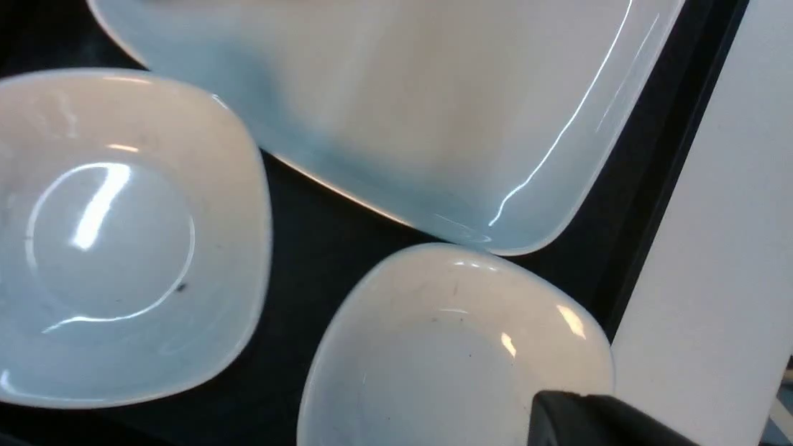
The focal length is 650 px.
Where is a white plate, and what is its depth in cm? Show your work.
Location: (94, 227)
Edges: (92, 69), (92, 406)
Apparent span = 406 - 69 = 337 px
Physical span ≈ 12.5 cm
Depth = focal length · physical span / apparent span = 650 · 12.5 / 337 = 24.1 cm
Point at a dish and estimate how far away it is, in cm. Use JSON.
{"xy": [443, 106], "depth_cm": 28.8}
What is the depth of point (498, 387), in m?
0.287
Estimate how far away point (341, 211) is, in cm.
27.9
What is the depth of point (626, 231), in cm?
30.2
